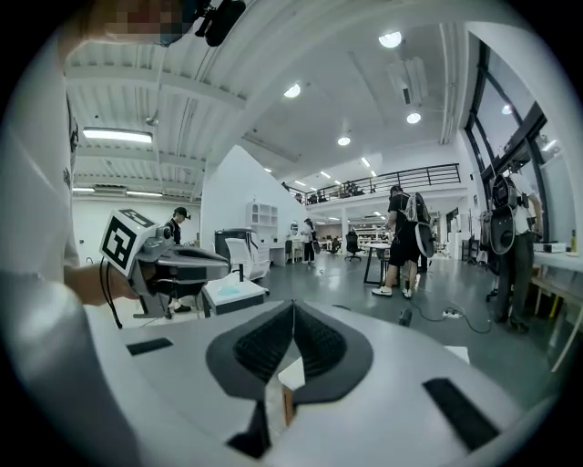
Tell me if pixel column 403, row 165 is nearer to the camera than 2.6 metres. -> No
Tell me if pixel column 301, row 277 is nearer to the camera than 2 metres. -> No
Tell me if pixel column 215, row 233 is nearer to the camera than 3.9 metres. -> Yes
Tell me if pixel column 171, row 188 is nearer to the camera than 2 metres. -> No
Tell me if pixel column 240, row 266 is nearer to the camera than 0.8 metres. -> No
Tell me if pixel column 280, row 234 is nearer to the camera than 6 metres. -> Yes
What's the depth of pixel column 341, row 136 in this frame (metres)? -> Approximately 5.68 metres
